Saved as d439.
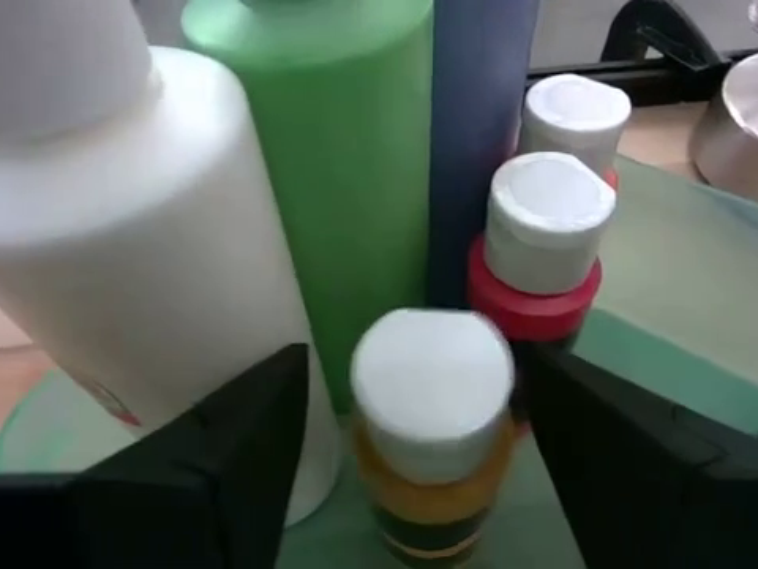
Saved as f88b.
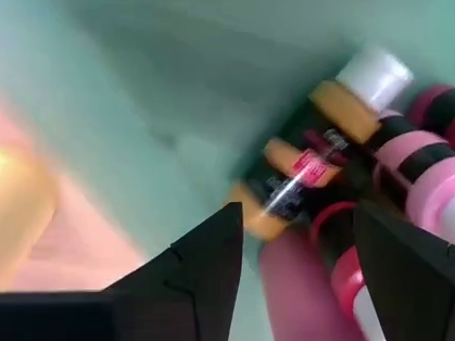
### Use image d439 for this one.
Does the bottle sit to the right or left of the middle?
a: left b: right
a

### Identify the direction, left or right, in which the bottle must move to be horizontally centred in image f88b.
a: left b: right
a

